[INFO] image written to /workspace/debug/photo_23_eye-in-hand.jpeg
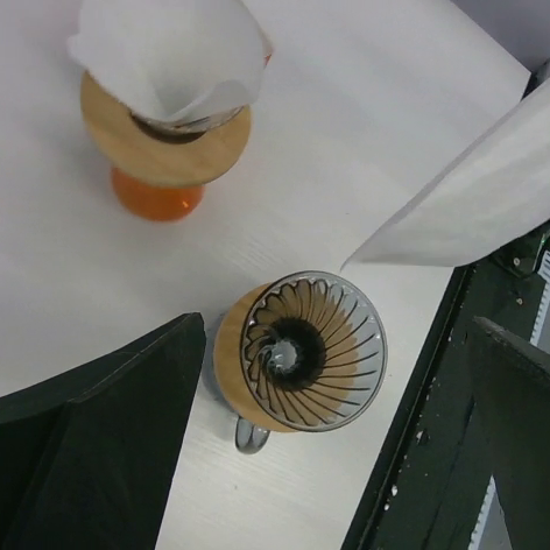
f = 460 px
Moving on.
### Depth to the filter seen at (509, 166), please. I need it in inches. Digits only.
5.9

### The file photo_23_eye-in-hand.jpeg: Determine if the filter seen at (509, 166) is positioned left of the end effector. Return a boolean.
False

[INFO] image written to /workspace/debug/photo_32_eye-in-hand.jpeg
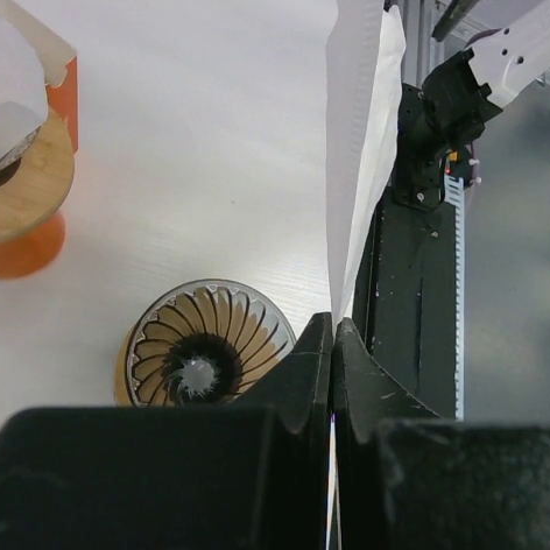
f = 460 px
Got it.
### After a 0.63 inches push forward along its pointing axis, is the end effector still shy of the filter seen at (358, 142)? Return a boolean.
True

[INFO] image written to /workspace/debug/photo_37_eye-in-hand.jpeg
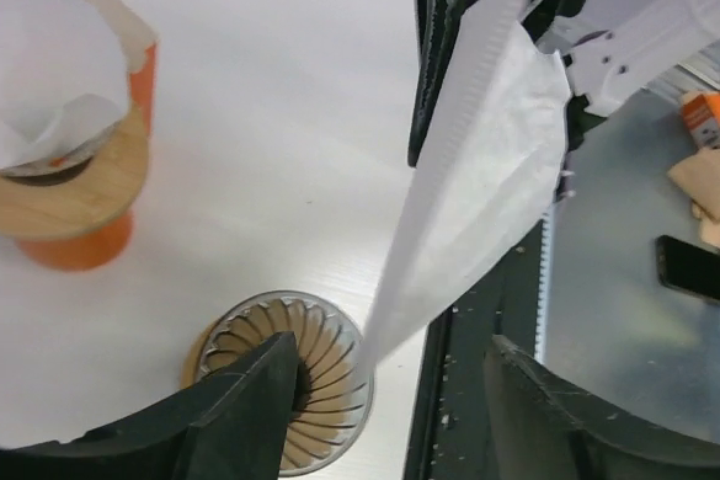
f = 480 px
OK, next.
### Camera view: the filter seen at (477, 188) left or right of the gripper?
right

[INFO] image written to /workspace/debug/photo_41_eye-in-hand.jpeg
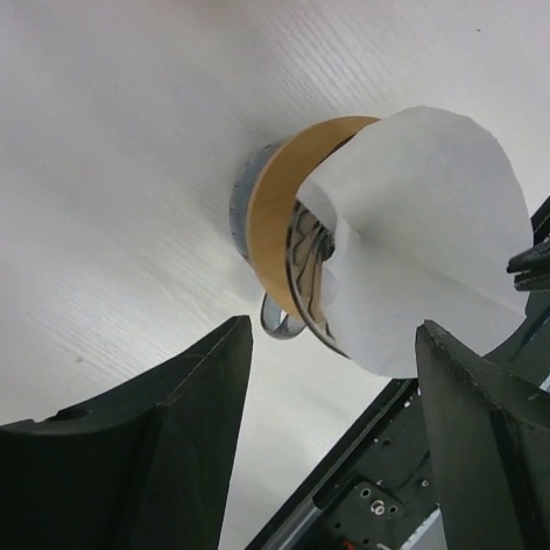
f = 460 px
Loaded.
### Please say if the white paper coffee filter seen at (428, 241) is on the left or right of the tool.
right

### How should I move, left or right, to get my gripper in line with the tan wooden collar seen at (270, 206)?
left

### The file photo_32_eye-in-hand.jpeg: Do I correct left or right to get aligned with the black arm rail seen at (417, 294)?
right

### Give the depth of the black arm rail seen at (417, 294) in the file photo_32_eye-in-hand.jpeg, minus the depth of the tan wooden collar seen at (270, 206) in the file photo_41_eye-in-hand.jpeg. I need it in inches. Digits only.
13.1

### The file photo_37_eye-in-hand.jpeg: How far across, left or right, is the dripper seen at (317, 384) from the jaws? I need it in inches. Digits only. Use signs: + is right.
-1.9

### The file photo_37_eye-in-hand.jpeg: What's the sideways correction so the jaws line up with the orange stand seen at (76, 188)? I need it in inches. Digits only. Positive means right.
-7.3

